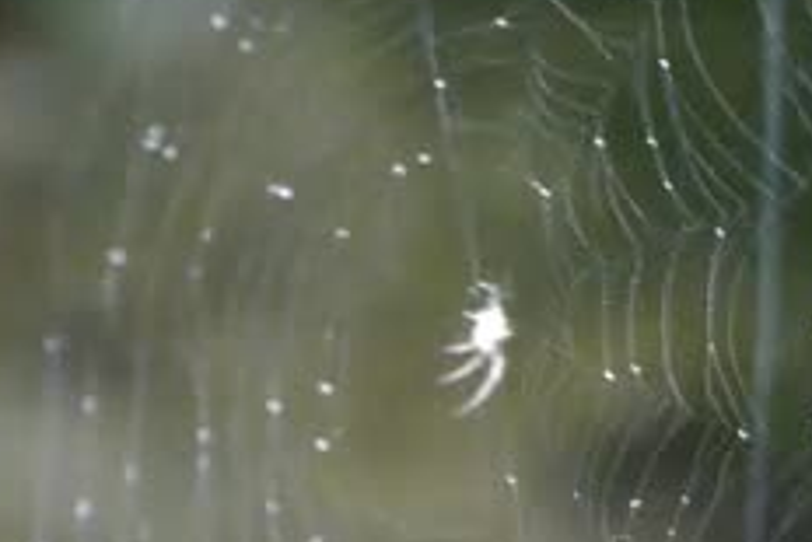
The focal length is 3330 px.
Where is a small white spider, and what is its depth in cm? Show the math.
Position in the image: (481, 347)
Edge pixels: (467, 414), (491, 284)
Size in pixels = √((491 − 467)² + (414 − 284)²) = 132 px
Physical size ≈ 1.1 cm
Depth = focal length × physical size ÷ size in pixels = 3330 × 1.1 ÷ 132 = 27.8 cm
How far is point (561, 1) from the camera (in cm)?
27.2
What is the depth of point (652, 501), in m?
0.268
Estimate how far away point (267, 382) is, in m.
0.289
